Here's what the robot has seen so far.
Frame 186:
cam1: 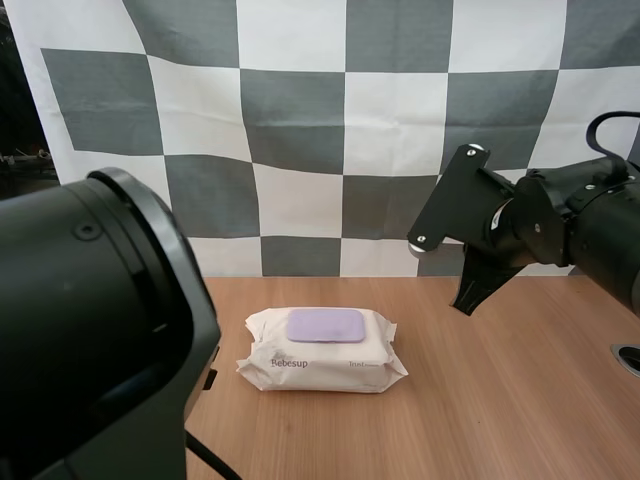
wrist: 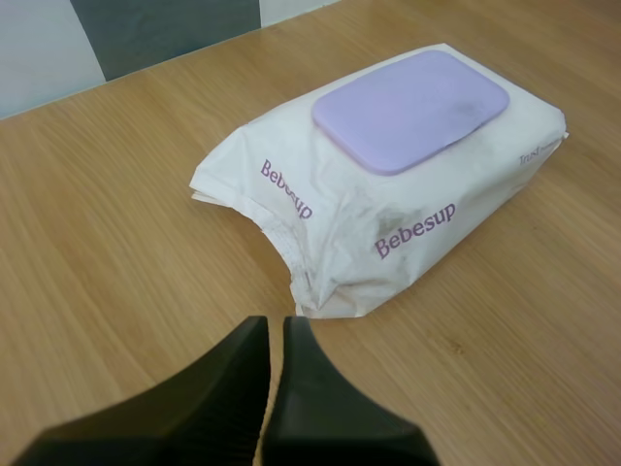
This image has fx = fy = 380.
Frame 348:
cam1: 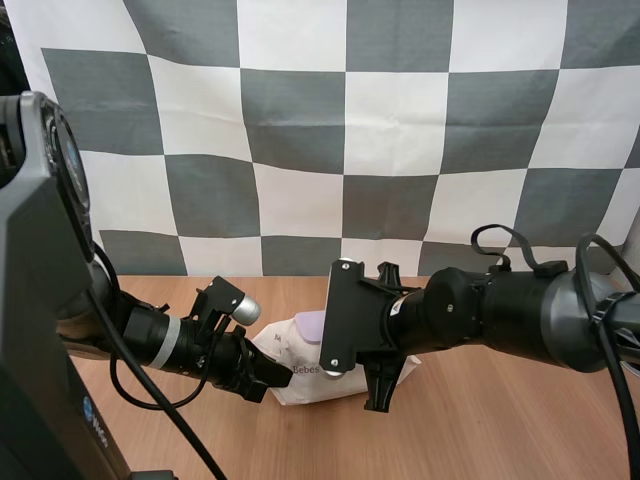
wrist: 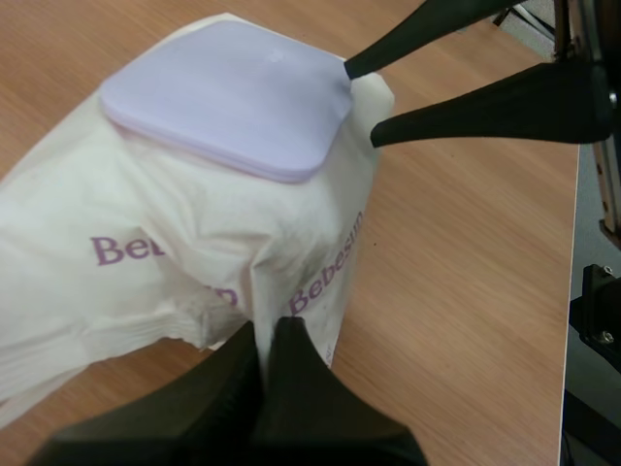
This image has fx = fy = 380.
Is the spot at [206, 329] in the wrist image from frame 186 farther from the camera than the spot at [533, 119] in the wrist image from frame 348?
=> Yes.
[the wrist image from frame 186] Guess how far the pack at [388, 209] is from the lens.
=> Roughly 18.2 centimetres.
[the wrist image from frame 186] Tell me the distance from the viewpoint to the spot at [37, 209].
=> Roughly 24.5 centimetres.
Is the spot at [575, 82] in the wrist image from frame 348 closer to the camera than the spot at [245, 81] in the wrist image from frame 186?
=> Yes.
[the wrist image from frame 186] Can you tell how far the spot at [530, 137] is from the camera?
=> Roughly 21.8 centimetres.
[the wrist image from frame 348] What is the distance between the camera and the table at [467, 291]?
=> Roughly 23.9 centimetres.
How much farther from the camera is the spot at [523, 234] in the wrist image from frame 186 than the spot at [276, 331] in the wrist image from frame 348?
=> 15.5 centimetres.
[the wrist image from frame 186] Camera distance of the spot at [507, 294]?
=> Roughly 23.9 centimetres.
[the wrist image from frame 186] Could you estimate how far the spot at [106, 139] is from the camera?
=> Roughly 28.1 centimetres.
